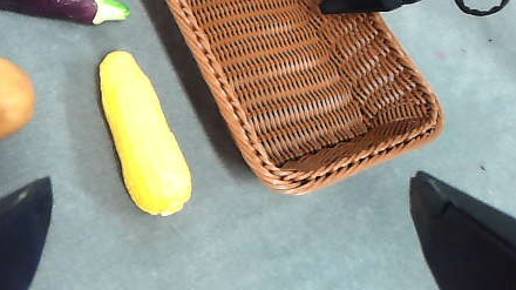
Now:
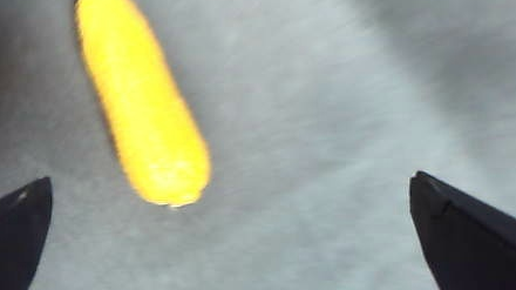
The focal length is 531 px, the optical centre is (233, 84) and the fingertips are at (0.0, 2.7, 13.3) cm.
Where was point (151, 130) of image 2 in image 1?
[149, 154]
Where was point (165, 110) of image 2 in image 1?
[160, 141]
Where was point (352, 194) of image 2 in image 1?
[305, 221]
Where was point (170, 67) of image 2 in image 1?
[165, 116]
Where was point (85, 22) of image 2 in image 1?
[104, 80]
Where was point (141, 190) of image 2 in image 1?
[138, 202]
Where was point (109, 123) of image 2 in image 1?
[117, 154]
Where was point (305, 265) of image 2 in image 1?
[266, 274]
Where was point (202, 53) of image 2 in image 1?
[190, 109]
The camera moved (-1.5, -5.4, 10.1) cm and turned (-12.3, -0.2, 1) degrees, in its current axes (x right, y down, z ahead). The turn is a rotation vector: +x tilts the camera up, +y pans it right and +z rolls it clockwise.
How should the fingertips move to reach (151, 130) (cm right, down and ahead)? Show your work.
Same point in image 1: (149, 154)
Lens distortion: small
With the camera's turn undone = (149, 154) rotated by (12.3, 0.2, -1) degrees = (152, 41)
Parallax in y = 41 − 130 = -89 px
Pixels from centre = 41 − 84 = -43 px
Depth = (focal length × move down − pixels from centre × move ahead) ÷ parallax = (531 × (-5.4) − (-43) × 10.1) ÷ (-89) = (-2867.4 − (-434.3)) ÷ (-89) = -2433.1 ÷ (-89) = 27.3 cm
Right of the camera = (x − centre x) × depth ÷ focal length = (151 − 233) × 27.3 ÷ 531 = -4.2 cm
Down from the camera = (y − centre y) × depth ÷ focal length = (130 − 84) × 27.3 ÷ 531 = 2.4 cm
From the fingertips = (right, down, depth) − fingertips = (-4.2, 2.4, 27.3) − (0.0, 2.7, 13.3) = (-4.2, -0.3, 14.0) cm
If I closed now, would that point be between the fingertips? no
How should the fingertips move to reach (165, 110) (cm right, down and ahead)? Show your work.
Same point in image 1: (160, 141)
Lens distortion: small
With the camera's turn undone = (160, 141) rotated by (12.3, 0.2, -1) degrees = (162, 28)
Parallax in y = 28 − 110 = -82 px
Pixels from centre = 28 − 84 = -56 px
Depth = (focal length × move down − pixels from centre × move ahead) ÷ parallax = (531 × (-5.4) − (-56) × 10.1) ÷ (-82) = (-2867.4 − (-565.6)) ÷ (-82) = -2301.8 ÷ (-82) = 28.1 cm
Right of the camera = (x − centre x) × depth ÷ focal length = (165 − 233) × 28.1 ÷ 531 = -3.6 cm
Down from the camera = (y − centre y) × depth ÷ focal length = (110 − 84) × 28.1 ÷ 531 = 1.4 cm
From the fingertips = (right, down, depth) − fingertips = (-3.6, 1.4, 28.1) − (0.0, 2.7, 13.3) = (-3.6, -1.3, 14.8) cm
If I closed now, would that point be between the fingertips? no
